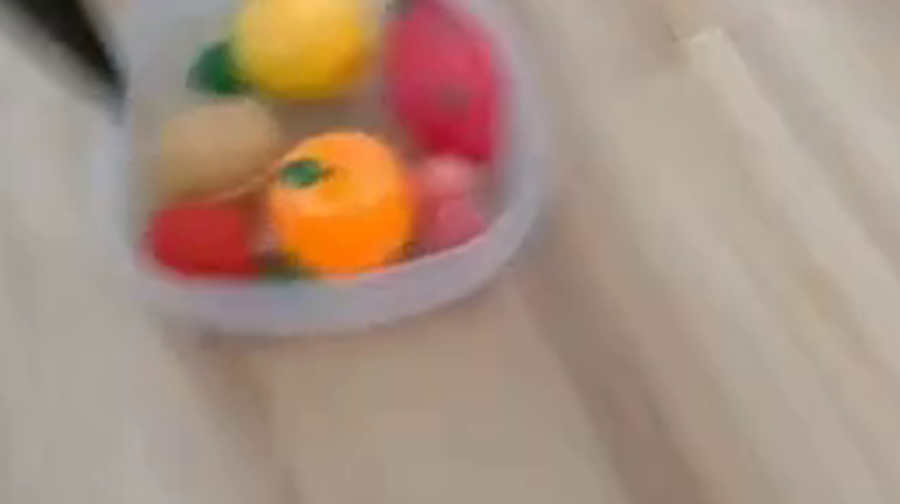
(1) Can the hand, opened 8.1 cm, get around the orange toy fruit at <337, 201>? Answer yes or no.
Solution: yes
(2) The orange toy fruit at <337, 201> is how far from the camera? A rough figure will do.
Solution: about 42 cm
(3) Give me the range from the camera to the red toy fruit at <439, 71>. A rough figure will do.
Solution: about 45 cm
